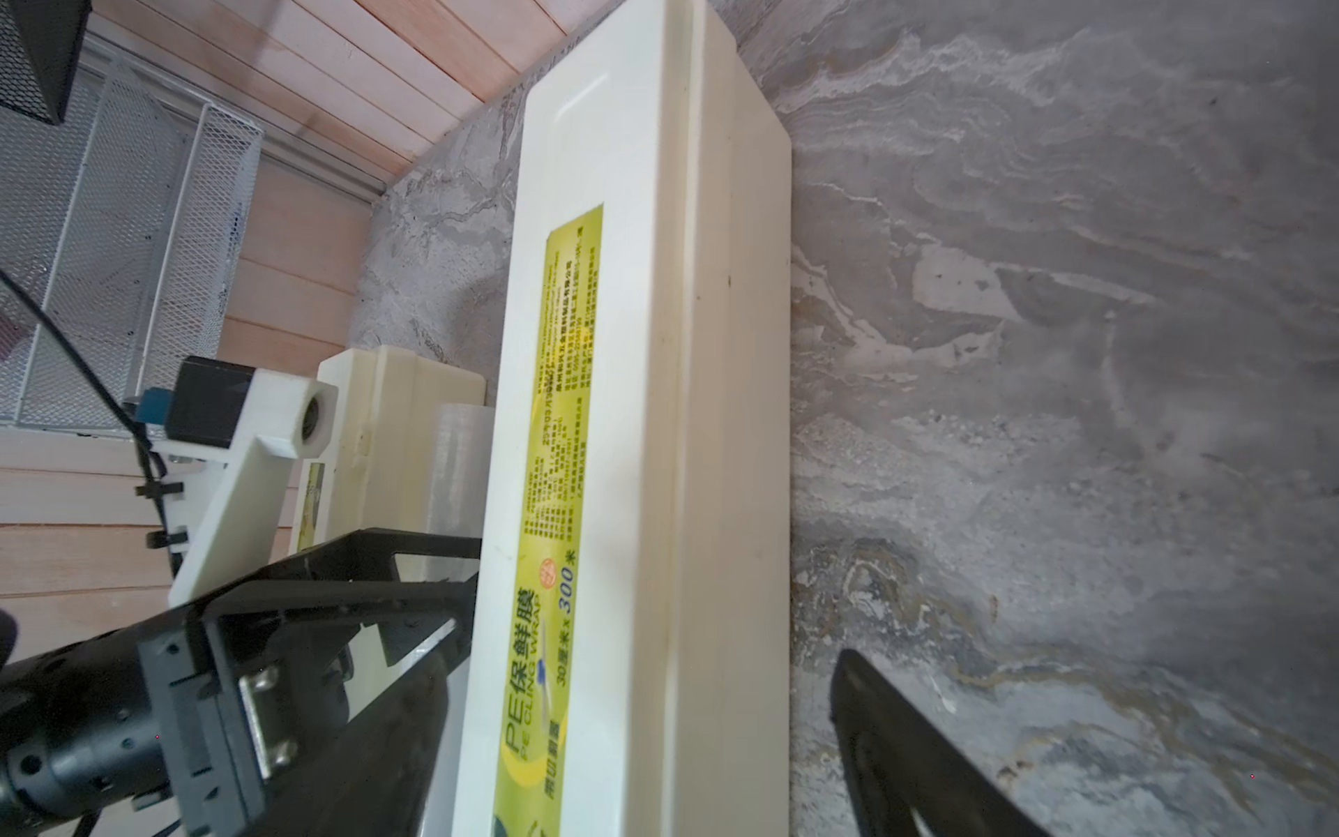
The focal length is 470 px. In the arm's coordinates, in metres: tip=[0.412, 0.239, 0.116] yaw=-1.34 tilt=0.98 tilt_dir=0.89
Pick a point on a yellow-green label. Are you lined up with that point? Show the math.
Yellow-green label: pixel (527, 800)
Going straight down, the gripper lands at: (838, 623)
Error right in the image ≈ -0.057 m
Error up in the image ≈ -0.041 m
Image right, in the arm's axes = (cos(yaw), sin(yaw)) = (cos(-1.34), sin(-1.34)) = (0.229, -0.973)
Image up, in the arm's axes = (-sin(yaw), cos(yaw)) = (0.973, 0.229)
Move = error right · image right + error up · image up = -0.057 · (0.229, -0.973) + (-0.041) · (0.973, 0.229) = (-0.053, 0.046) m
New position = tip + move = (0.412, 0.239) + (-0.053, 0.046) = (0.359, 0.285) m
Length of the move = √((-0.053)² + 0.046²) = 0.070 m
Lined up (within 0.02 m)? 0.070 ≥ 0.02, so no
